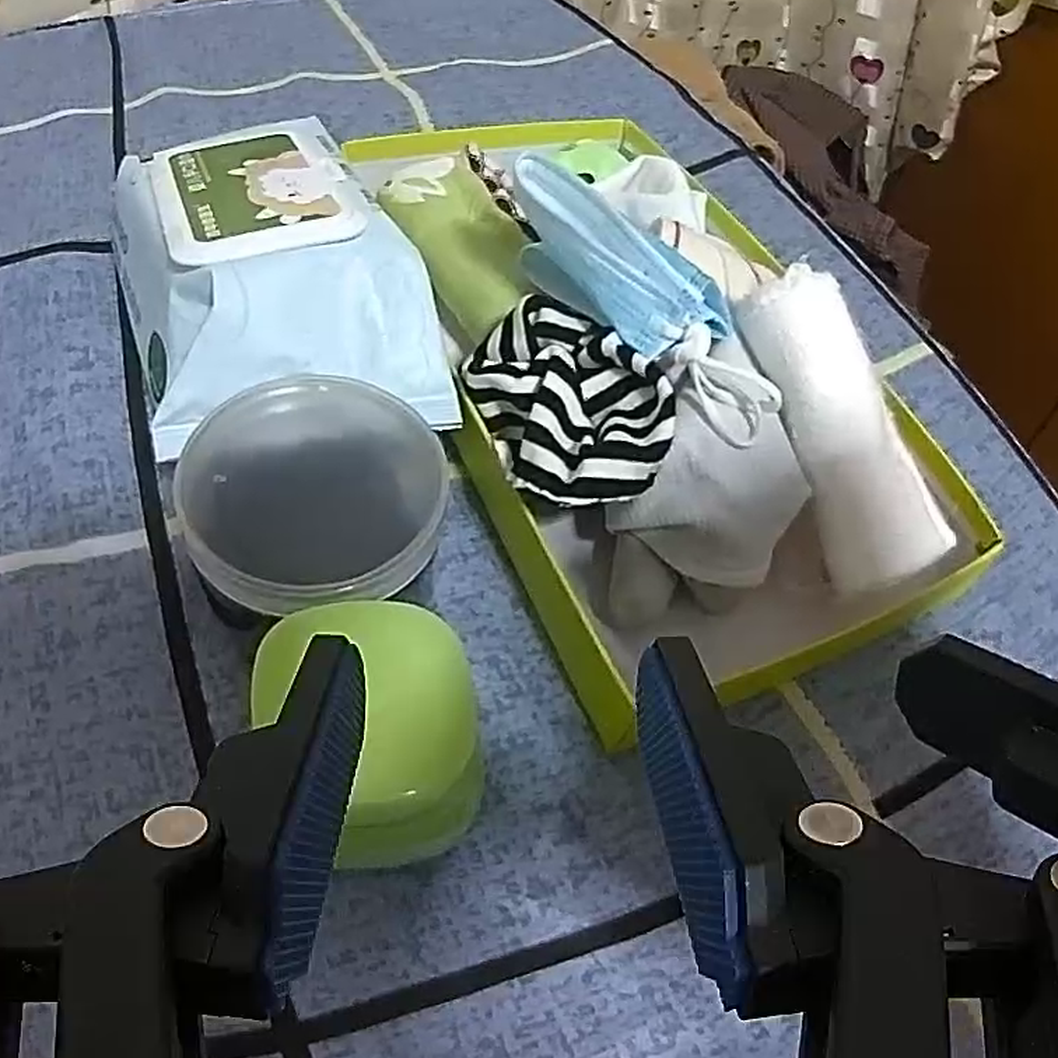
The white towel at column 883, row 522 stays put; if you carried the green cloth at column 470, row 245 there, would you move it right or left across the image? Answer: right
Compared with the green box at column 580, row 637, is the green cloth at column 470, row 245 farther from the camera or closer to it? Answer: farther
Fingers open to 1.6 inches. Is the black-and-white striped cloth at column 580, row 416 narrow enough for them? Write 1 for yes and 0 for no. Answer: 0
